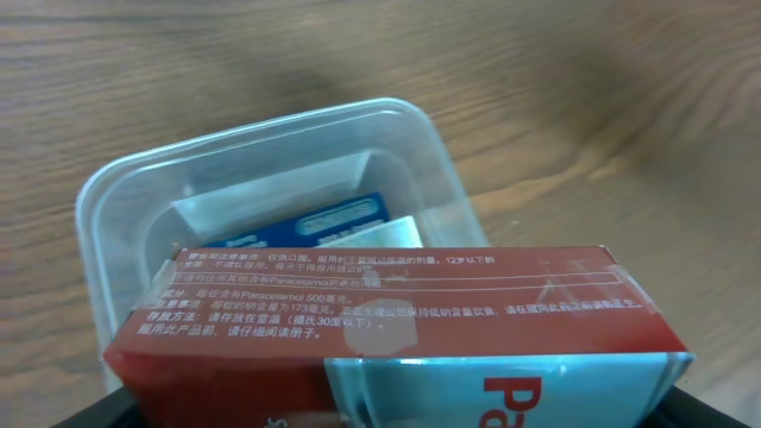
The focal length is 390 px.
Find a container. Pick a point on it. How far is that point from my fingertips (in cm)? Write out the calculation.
Where the fingertips would meet: at (378, 350), depth ≈ 9.5 cm
Container: at (202, 189), depth ≈ 16.2 cm
Forward = object depth − fingertip depth = 16.2 − 9.5 = 6.7 cm
Right of the fingertips ≈ -7.5 cm
Down from the fingertips ≈ -4.4 cm
Straight-line distance = √(forward² + right² + down²) = √(6.7² + (-7.5)² + (-4.4)²) = 11.0 cm
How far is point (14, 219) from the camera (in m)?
0.204
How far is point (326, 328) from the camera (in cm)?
6.3
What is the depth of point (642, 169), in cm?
31.0
